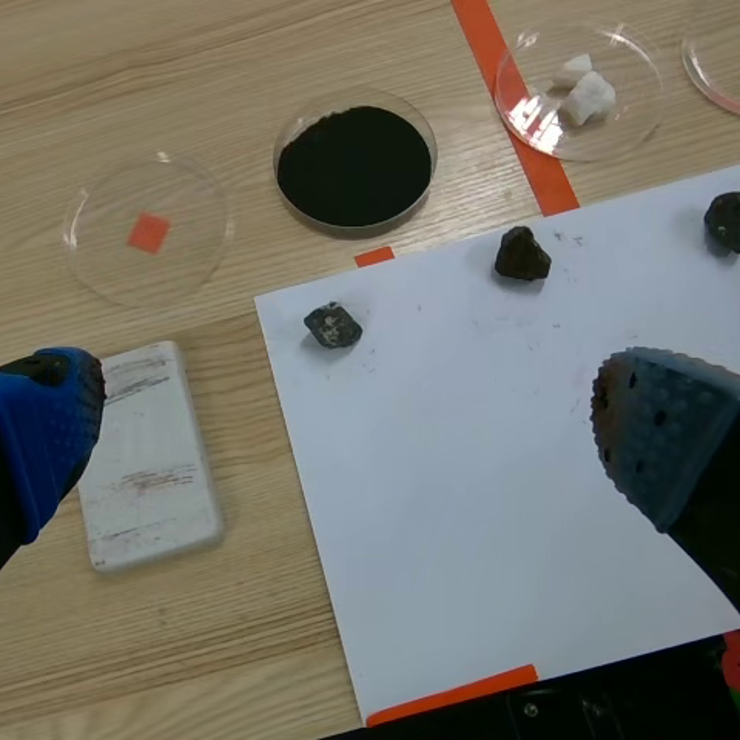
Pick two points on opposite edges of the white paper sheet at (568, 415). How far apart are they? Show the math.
Physical span ≈ 17.5 cm
Edges: (534, 283), (630, 655)
Apparent span = √((630 − 534)² + (655 − 283)²) = 384 px
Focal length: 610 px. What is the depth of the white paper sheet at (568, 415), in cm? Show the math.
Distance = focal length × physical span / apparent span = 610 × 17.5 / 384 = 27.8 cm
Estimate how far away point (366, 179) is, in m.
0.328
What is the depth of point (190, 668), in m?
0.270
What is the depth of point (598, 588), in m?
0.263
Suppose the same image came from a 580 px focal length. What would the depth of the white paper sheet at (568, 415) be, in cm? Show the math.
Distance = focal length × physical span / apparent span = 580 × 17.5 / 384 = 26.4 cm
